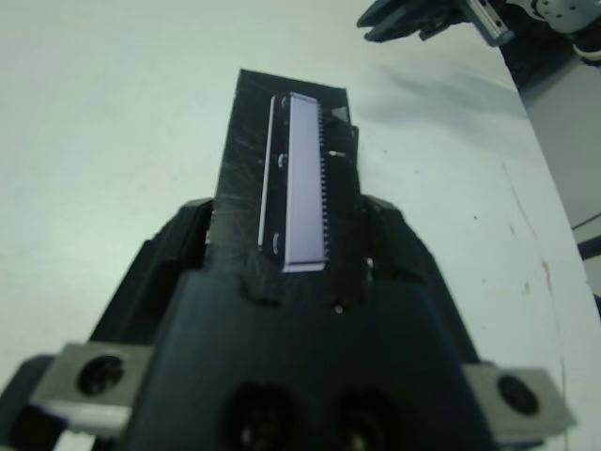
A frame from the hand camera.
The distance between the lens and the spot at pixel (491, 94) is three hundred forty-two millimetres.
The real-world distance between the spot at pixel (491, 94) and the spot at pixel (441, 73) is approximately sixty-seven millimetres.
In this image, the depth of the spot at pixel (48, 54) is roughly two hundred thirty-five millimetres.
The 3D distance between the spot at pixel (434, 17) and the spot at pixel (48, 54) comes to three hundred thirty-six millimetres.
